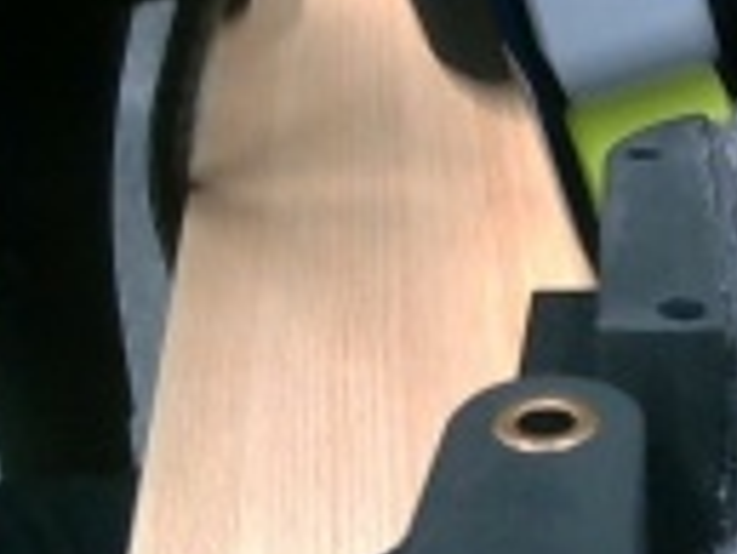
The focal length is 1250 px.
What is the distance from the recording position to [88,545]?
360 mm

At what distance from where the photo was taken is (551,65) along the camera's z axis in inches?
4.31

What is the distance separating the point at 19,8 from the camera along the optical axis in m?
0.42

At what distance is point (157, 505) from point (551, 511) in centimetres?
23.0

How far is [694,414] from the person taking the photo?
0.240 feet

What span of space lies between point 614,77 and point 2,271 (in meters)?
0.41

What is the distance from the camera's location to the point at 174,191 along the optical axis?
0.35 m

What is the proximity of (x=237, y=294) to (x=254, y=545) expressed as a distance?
0.08 metres

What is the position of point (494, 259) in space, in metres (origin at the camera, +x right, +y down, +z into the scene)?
(0.033, -0.004, 0.320)

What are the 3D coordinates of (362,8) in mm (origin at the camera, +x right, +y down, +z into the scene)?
(-1, -92, 430)

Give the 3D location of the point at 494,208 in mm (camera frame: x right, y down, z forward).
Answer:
(34, -18, 336)

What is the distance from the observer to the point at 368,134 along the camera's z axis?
0.37 meters

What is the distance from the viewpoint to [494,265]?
31.8cm

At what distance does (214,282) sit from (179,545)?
79mm

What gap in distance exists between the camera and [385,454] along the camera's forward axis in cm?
28.1

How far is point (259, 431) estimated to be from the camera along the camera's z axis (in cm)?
29.4
